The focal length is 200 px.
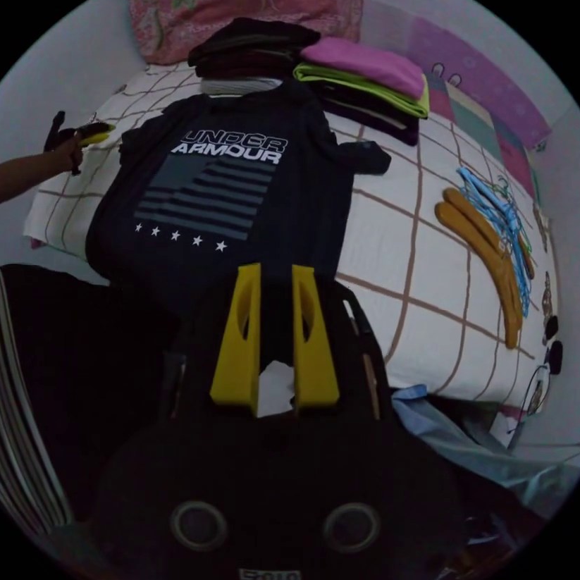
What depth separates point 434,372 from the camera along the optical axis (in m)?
0.447

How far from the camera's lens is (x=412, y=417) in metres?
0.393

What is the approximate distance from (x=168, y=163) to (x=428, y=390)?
3.463 ft

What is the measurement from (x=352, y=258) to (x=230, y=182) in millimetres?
382

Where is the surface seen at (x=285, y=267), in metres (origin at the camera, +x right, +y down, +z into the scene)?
(-0.011, -0.052, 0.454)

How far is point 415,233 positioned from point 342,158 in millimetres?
299

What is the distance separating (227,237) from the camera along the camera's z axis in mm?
461

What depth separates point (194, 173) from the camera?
0.480 metres

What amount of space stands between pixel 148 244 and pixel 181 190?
178 mm

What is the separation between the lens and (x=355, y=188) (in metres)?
0.506

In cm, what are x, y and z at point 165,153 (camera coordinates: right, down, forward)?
(-40.6, -45.9, 48.7)

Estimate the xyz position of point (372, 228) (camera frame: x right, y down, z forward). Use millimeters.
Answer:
(220, -162, 488)

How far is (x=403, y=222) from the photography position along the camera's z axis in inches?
19.69

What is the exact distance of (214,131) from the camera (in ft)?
1.662

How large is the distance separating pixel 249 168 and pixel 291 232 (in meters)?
0.238

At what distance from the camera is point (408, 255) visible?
483 mm

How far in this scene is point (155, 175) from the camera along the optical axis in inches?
18.63

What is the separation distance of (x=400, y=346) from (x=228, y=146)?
29.38 inches
